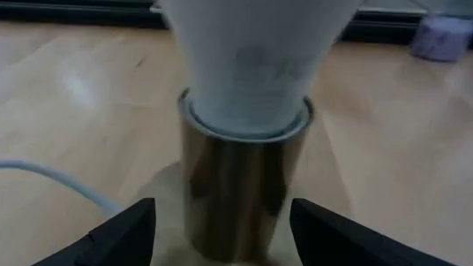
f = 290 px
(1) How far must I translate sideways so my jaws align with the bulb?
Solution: Right: 0.4 cm
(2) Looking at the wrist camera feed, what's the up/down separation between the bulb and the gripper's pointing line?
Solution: Up: 4.5 cm
